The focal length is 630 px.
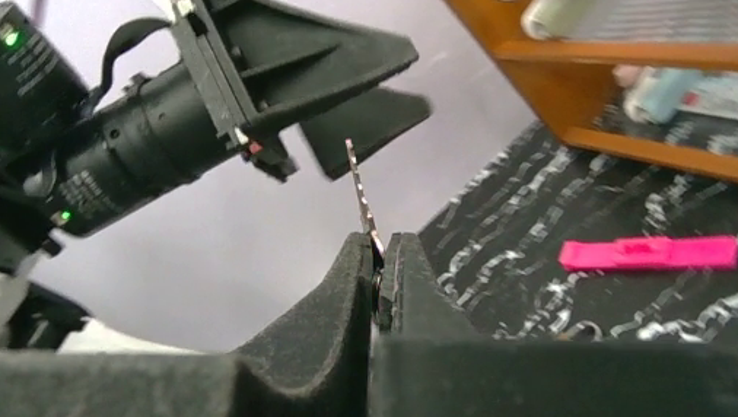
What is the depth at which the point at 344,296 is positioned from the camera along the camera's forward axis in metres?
0.101

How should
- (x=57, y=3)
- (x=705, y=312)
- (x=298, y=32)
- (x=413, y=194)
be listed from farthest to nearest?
(x=413, y=194) > (x=57, y=3) > (x=705, y=312) > (x=298, y=32)

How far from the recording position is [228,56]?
0.907ft

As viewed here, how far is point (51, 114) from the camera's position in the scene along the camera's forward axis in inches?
12.10

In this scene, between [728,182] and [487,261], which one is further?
[487,261]

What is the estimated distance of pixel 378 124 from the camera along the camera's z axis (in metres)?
0.383

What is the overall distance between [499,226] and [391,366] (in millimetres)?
700

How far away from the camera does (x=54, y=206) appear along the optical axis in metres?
0.330

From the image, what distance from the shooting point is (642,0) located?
0.529 meters

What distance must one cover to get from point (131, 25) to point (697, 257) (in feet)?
1.475

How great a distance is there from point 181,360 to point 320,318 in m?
0.058

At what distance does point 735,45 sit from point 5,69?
42.9cm

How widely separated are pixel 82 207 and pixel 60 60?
0.242 ft

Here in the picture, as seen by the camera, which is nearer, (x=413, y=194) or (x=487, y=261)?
(x=487, y=261)

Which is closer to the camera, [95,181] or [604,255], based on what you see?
[95,181]

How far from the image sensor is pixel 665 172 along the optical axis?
592 millimetres

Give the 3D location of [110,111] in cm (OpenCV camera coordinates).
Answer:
(-12.9, -4.9, 32.6)

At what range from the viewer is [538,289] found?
61.7 cm

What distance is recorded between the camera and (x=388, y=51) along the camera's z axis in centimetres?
28.3

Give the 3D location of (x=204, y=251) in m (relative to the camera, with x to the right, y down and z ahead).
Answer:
(-0.203, 0.053, 0.813)

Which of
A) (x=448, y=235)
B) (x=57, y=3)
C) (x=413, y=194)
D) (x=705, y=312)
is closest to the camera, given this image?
(x=705, y=312)

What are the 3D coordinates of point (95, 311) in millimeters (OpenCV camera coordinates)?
(-333, 125, 808)

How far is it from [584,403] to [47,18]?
29.29 inches
